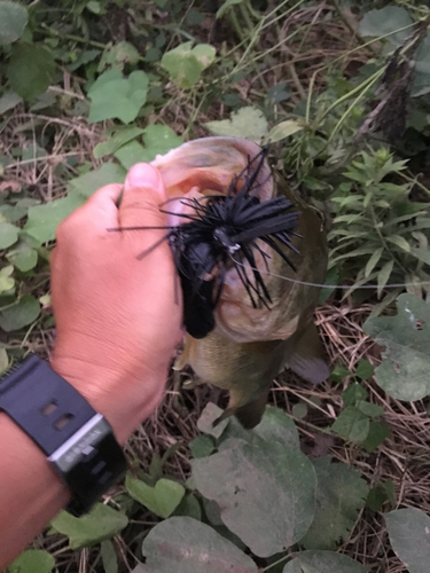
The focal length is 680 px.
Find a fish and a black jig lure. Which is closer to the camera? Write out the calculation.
Fish: at (282, 274), depth ≈ 41.7 cm
Black jig lure: at (228, 244), depth ≈ 37.1 cm
Depths: 37.1 < 41.7
Closer: black jig lure
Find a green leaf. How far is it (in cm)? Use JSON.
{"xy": [259, 492], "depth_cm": 48.3}
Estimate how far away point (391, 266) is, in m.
0.614
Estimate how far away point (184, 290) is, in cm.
39.7
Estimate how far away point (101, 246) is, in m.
0.385
